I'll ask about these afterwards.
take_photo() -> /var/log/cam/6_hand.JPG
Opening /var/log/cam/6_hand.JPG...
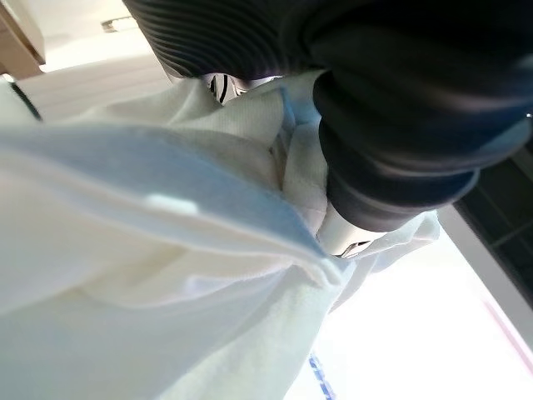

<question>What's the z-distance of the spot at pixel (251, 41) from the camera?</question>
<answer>8.9 centimeters</answer>
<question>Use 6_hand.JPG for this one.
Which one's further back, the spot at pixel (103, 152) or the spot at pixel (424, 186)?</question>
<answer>the spot at pixel (103, 152)</answer>
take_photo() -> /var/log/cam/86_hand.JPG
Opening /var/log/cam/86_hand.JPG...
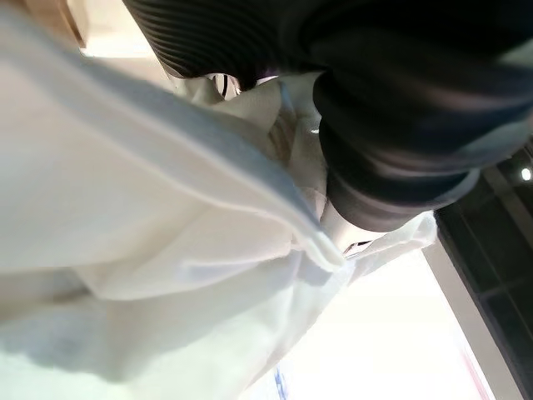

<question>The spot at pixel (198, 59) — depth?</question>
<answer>13.9 centimeters</answer>
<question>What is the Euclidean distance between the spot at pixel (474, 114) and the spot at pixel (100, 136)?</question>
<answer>10.5 centimeters</answer>
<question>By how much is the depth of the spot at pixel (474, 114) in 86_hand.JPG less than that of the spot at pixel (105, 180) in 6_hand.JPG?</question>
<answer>3.7 centimeters</answer>
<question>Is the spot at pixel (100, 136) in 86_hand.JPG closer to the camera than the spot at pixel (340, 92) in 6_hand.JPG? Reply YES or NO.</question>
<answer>NO</answer>
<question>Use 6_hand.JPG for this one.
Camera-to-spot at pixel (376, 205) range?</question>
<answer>7.8 centimeters</answer>
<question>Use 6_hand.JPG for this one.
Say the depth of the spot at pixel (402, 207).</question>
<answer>7.4 centimeters</answer>
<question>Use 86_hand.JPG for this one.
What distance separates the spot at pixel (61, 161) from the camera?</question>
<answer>9.0 centimeters</answer>
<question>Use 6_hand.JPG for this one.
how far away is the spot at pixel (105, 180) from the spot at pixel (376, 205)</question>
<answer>9.1 centimeters</answer>
